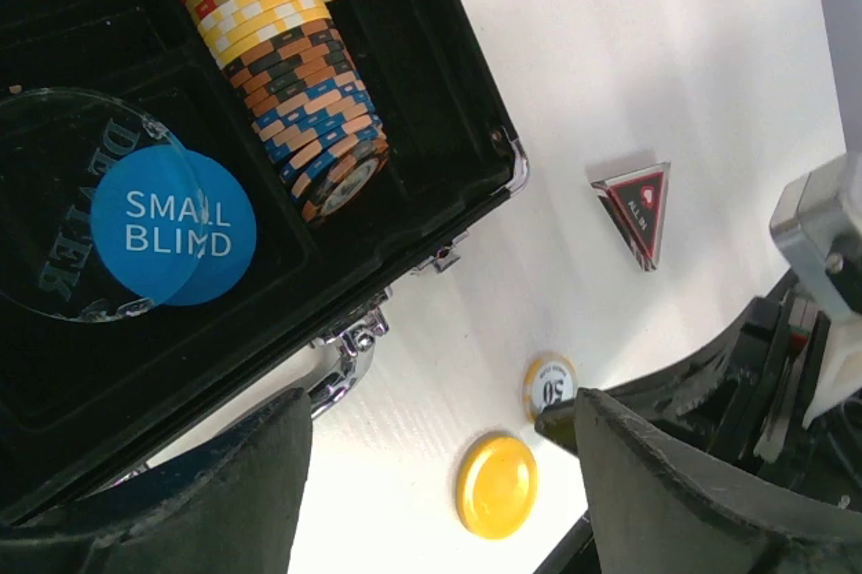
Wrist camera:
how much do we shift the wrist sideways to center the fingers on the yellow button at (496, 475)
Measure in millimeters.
24 millimeters right
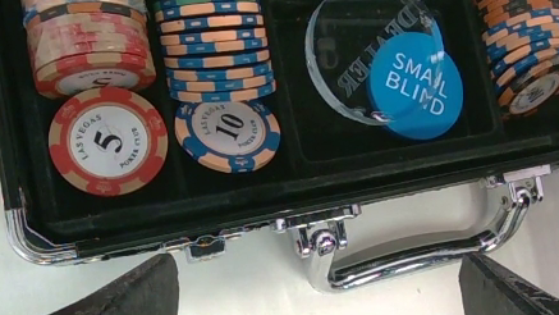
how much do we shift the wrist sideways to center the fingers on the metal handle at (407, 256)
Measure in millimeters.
38 millimeters right
